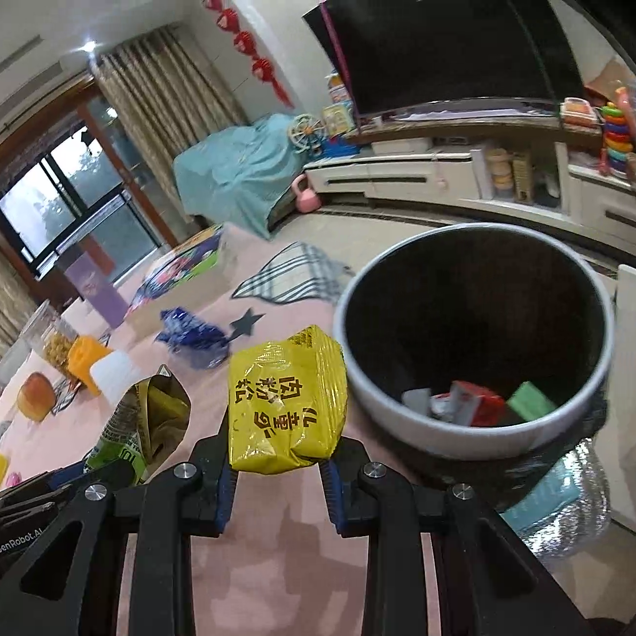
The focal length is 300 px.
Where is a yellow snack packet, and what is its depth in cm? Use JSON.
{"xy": [287, 389], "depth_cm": 8.5}
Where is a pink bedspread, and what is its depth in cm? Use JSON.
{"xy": [279, 573], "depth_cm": 11.3}
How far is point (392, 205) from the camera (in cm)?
128.3
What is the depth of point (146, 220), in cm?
308.3
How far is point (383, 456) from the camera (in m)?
0.14
